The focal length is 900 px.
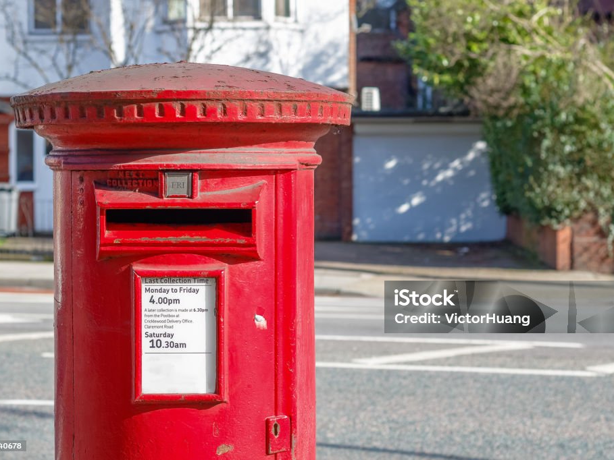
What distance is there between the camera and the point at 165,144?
7.95 ft

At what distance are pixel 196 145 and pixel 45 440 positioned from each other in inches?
156

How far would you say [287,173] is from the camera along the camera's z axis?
251cm

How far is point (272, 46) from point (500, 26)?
5.02 meters

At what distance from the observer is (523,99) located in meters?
15.2

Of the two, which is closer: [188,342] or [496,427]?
[188,342]

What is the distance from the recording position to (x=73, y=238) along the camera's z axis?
2.54m

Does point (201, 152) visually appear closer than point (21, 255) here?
Yes

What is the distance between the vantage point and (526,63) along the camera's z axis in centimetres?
1508

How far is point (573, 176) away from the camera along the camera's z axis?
561 inches

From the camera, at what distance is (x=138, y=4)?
18.4 meters

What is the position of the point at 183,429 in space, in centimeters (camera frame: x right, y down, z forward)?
(-34, 55, 249)

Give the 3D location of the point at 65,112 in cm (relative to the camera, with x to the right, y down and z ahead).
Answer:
(-65, -32, 244)

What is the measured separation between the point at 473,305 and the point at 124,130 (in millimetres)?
3624

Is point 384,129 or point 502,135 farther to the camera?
point 384,129

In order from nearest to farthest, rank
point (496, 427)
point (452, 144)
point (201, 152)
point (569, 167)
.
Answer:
point (201, 152) → point (496, 427) → point (569, 167) → point (452, 144)

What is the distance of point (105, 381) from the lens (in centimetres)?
251

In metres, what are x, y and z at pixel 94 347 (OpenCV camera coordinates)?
(-0.59, 0.33, 2.52)

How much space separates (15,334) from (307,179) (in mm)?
7542

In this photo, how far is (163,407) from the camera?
8.14ft

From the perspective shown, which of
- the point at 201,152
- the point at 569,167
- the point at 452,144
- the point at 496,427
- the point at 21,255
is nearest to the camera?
the point at 201,152

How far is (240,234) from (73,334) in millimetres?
577

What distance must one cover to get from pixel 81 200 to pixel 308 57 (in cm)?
1701
